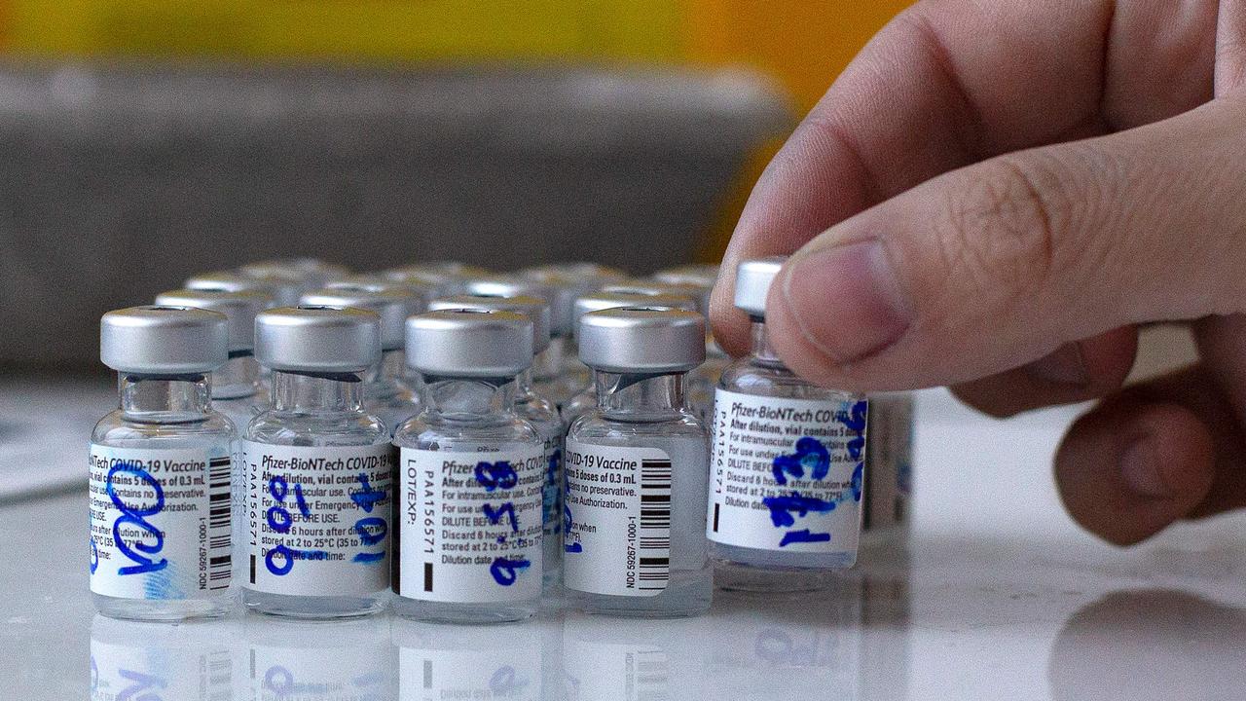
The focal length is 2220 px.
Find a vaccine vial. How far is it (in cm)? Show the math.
Location: (782, 464)
Edge pixels: (764, 260), (791, 589)
Size in the image = √((791 − 764)² + (589 − 260)²) = 330 px
Physical size ≈ 3.6 cm
Depth = focal length × physical size ÷ size in the image = 2220 × 3.6 ÷ 330 = 24.2 cm
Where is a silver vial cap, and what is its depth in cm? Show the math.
Location: (641, 340)
Edge pixels: (579, 340), (704, 341)
Size in the image = √((704 − 579)² + (341 − 340)²) = 125 px
Physical size ≈ 1.4 cm
Depth = focal length × physical size ÷ size in the image = 2220 × 1.4 ÷ 125 = 24.9 cm
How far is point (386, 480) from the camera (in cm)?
23.8
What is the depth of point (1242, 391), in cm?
29.9
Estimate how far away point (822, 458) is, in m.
0.240
